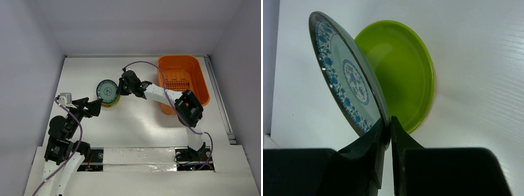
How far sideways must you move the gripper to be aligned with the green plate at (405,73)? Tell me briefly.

It's 0.022 m right.

